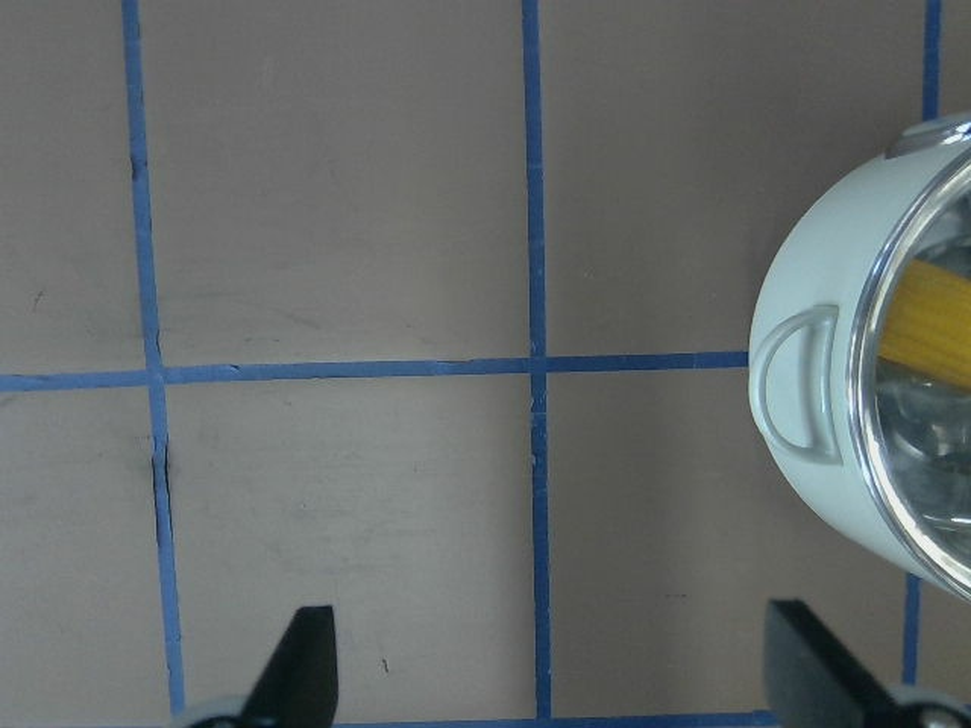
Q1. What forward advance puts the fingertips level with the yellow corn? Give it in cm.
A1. 18.9 centimeters

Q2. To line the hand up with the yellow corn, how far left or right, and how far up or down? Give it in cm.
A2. 20.3 centimeters right, then 6.2 centimeters up

